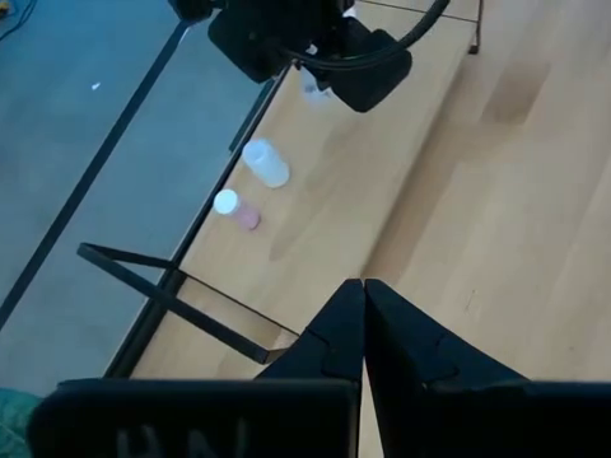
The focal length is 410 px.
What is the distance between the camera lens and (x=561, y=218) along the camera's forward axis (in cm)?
42.1

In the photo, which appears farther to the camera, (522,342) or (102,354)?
(102,354)

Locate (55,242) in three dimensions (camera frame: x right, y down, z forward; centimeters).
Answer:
(-107.9, 5.8, 181.6)

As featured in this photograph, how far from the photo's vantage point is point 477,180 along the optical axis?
1.507 ft

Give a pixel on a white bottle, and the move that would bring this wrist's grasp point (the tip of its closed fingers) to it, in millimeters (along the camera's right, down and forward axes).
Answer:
(266, 163), offset (-55, -89, 329)

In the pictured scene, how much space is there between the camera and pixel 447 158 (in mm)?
477

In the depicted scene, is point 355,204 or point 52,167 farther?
point 52,167

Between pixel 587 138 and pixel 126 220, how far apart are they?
1.666 m

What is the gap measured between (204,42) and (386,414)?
209.3 cm

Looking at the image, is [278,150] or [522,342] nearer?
[522,342]

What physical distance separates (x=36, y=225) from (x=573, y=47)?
2.088 meters

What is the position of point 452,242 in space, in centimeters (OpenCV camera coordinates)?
(16.3, 1.5, 44.7)

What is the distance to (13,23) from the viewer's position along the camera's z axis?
244.2 cm

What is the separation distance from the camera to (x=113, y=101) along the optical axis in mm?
1982

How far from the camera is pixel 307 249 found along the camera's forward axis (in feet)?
1.474

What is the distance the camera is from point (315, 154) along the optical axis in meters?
0.482

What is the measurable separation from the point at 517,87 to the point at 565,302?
0.839 feet

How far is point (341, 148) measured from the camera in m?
0.474
